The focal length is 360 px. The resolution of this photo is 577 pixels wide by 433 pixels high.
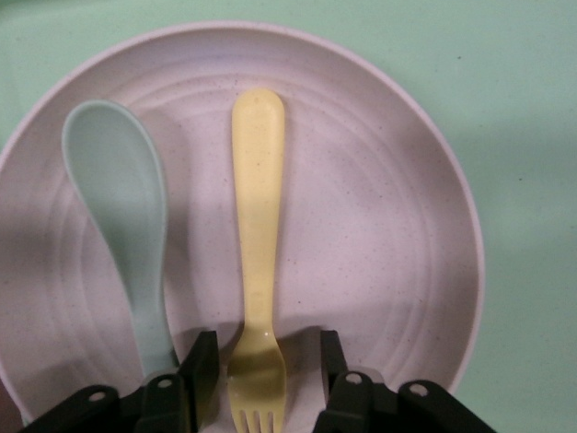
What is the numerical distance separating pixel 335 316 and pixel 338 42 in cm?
12.1

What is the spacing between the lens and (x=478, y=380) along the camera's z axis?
0.553 ft

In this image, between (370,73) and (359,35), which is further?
(359,35)

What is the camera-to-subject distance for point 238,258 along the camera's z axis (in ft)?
0.52

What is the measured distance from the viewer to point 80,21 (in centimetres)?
15.3

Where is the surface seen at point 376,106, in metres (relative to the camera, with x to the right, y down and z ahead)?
(0.035, -0.044, 0.141)

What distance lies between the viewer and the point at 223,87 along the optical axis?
14.8 centimetres

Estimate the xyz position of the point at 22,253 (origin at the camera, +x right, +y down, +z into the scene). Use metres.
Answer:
(-0.109, 0.015, 0.145)

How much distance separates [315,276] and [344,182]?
0.04 metres

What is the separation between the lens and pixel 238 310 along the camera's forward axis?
0.16 metres

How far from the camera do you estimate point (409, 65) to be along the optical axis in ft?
0.51

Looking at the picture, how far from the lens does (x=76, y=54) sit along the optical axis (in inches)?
6.07

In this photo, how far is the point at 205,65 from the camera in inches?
5.57

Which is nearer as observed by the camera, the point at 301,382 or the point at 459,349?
the point at 459,349

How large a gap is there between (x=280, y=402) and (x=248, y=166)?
103 millimetres

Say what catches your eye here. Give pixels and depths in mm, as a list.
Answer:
- fork (258, 273): 152 mm
- green spoon (125, 217): 143 mm

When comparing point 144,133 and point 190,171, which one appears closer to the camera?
point 144,133

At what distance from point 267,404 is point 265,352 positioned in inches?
0.94
